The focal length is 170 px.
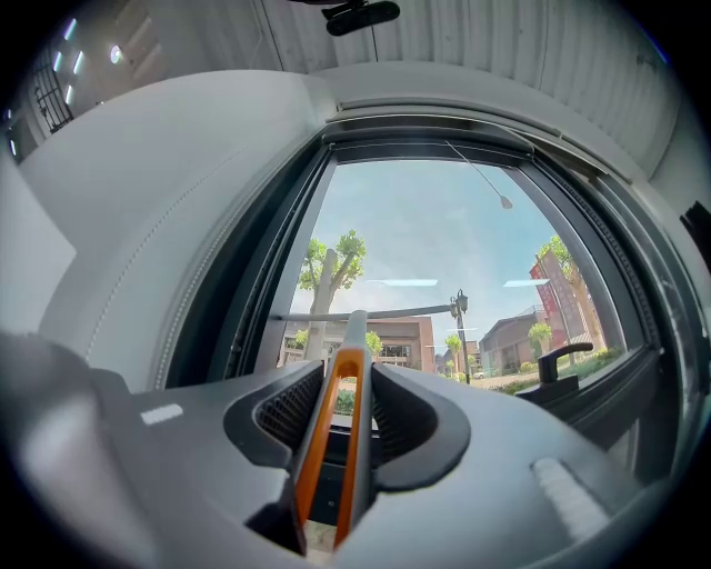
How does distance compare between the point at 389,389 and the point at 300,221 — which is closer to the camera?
the point at 389,389

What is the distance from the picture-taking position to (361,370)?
9.5 centimetres

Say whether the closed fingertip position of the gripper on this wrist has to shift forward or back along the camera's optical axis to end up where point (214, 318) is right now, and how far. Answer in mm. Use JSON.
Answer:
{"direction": "forward", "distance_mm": 62}

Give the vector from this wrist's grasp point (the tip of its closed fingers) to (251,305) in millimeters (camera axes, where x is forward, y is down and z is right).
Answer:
(87, -21, -119)

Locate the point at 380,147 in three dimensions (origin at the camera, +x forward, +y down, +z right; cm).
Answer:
(46.9, -44.2, 9.6)

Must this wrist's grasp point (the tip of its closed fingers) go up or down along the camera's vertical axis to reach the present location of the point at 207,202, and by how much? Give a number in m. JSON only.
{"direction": "up", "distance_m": 0.162}

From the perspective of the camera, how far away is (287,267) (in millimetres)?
259

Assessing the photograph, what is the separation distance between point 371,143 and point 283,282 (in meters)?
0.533

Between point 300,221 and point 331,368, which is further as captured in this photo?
point 300,221

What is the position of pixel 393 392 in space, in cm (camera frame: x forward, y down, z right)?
(7.0, 5.4, 2.0)

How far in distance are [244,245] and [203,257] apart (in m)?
0.061

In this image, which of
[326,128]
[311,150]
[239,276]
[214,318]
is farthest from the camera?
[326,128]

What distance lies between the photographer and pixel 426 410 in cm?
5.0

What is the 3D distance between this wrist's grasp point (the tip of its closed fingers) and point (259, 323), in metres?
0.145

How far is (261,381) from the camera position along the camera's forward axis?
0.060 metres

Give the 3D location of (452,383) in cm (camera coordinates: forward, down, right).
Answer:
(6.0, 4.6, 4.4)

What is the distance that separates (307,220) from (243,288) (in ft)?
0.635

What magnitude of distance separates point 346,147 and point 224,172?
437mm

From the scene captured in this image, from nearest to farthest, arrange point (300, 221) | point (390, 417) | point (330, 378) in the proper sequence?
1. point (390, 417)
2. point (330, 378)
3. point (300, 221)

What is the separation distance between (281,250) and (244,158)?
194mm

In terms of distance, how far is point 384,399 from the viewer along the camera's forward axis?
3.04 inches

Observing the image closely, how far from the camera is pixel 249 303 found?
189mm

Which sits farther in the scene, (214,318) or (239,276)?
(239,276)

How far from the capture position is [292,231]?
284 millimetres

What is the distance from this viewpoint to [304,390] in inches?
3.08

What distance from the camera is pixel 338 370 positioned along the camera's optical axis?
98mm

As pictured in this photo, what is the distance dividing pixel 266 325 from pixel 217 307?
0.066 m
